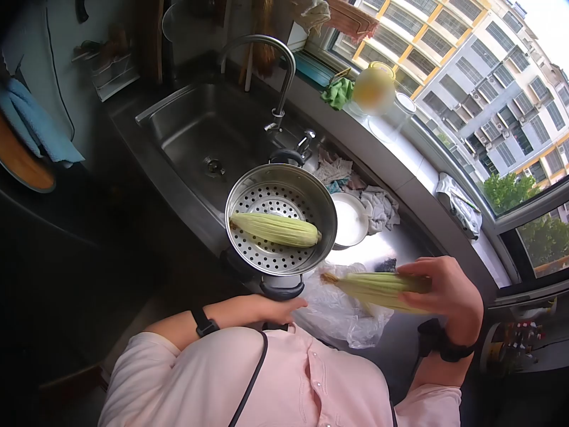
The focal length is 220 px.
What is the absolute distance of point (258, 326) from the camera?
1.176ft

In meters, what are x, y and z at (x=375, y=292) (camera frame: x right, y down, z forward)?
(0.144, 0.128, 0.314)

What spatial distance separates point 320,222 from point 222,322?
1.071ft

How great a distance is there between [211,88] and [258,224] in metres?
0.795

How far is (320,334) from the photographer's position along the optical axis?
0.548m

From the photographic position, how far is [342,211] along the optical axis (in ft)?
2.233

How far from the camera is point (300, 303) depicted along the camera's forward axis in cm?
44.4

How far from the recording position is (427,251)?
734 millimetres

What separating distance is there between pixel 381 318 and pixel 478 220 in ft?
1.727

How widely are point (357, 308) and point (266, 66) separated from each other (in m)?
0.803

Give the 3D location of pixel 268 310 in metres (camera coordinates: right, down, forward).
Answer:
(-0.031, 0.176, 0.372)

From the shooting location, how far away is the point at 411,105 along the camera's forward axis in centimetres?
51.1

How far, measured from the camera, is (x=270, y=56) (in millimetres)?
577

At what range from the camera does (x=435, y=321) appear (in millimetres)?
246

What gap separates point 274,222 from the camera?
467mm

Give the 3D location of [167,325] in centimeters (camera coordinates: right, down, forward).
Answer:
(-19.8, 18.9, 29.5)
